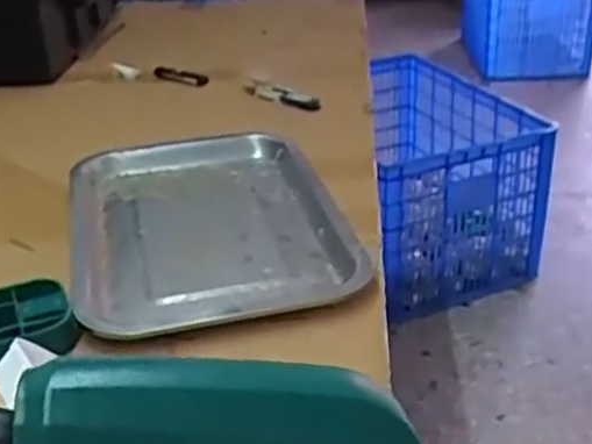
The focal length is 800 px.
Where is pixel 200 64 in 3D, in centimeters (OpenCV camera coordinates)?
(-16.8, -27.8, 142.5)

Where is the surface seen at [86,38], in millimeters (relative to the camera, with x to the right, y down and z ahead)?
(-303, -265, 1179)

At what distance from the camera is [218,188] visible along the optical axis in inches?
29.53

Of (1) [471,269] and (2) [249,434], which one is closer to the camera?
(2) [249,434]

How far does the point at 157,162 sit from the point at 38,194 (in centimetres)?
12.1

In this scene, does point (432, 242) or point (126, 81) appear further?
point (432, 242)

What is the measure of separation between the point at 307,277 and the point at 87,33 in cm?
72.5

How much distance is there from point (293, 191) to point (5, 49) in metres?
0.53

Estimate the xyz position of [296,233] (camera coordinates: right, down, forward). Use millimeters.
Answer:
(0, 9, 667)

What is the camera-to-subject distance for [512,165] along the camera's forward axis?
2.01m

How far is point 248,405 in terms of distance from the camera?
0.16 m

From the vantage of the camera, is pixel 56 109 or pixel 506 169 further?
pixel 506 169

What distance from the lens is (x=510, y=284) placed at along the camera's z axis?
2046 mm

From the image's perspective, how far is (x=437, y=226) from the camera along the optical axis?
201.7 cm

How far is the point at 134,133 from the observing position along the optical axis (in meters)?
1.06

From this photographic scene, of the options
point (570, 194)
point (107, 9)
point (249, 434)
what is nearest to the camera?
point (249, 434)

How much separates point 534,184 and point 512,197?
76 mm

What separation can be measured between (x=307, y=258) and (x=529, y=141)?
144.8 centimetres

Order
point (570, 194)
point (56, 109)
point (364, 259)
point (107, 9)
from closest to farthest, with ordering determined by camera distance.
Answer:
point (364, 259) → point (56, 109) → point (107, 9) → point (570, 194)

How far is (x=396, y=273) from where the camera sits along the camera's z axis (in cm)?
193.2

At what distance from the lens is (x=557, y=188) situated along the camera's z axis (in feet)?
8.17

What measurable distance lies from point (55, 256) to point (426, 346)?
1.40 meters

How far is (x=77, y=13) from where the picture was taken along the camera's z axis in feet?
3.65
